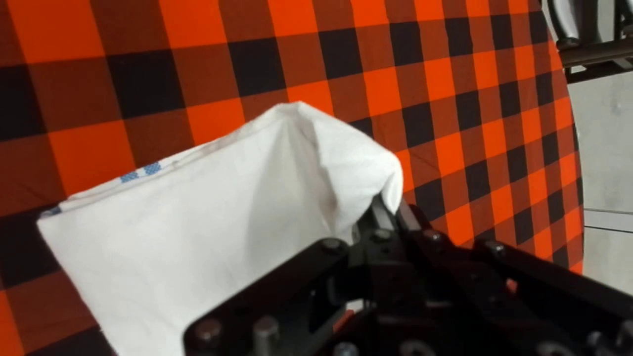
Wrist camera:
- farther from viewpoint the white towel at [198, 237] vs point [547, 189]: point [547, 189]
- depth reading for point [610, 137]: 232.6 centimeters
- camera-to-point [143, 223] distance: 22.6 centimeters
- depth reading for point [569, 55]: 118.0 centimeters
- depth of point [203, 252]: 24.2 centimeters
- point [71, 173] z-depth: 21.8 centimeters
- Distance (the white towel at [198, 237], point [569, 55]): 137.6 centimeters
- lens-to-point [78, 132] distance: 22.0 centimeters
